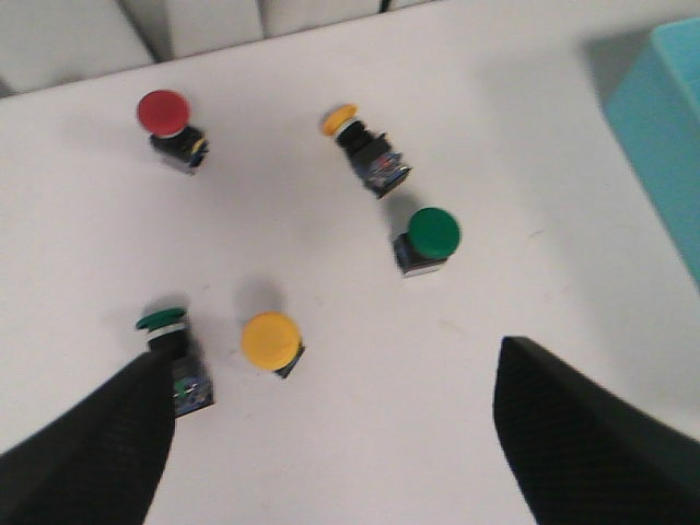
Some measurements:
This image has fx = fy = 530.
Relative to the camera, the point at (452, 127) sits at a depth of 49 centimeters.
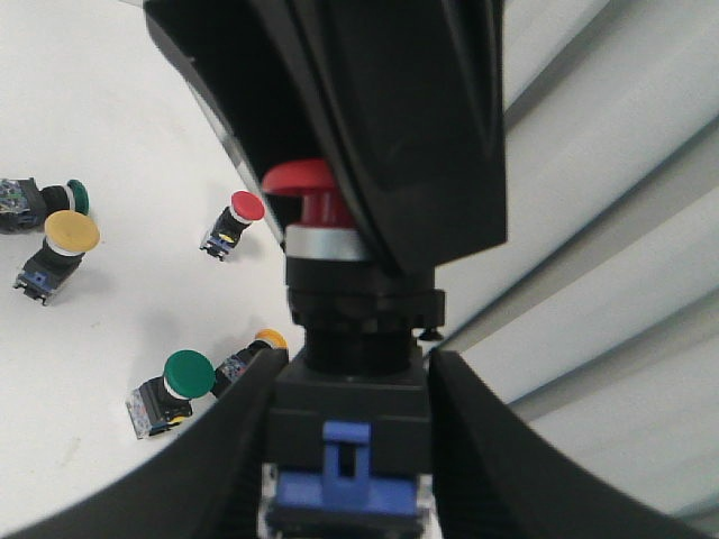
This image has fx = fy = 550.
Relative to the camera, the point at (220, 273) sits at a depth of 60 centimeters.
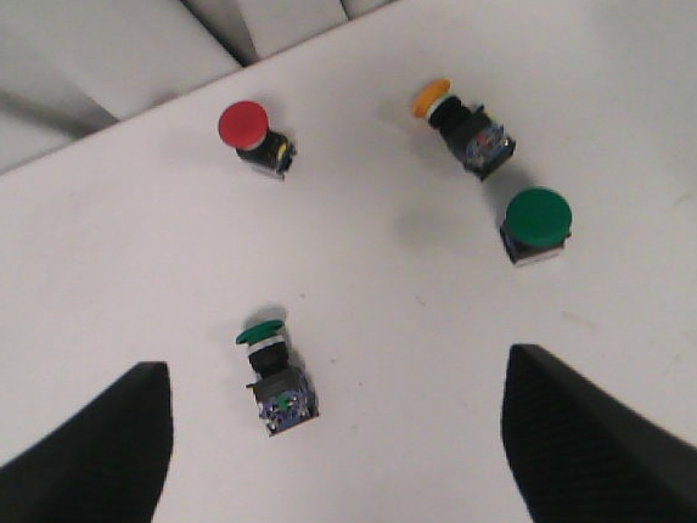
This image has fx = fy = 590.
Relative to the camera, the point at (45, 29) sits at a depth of 42 centimeters.
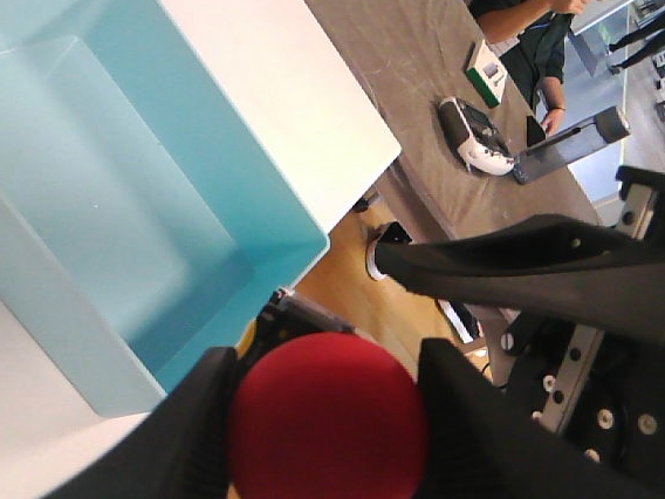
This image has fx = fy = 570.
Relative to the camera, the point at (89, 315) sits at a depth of 38 centimeters.
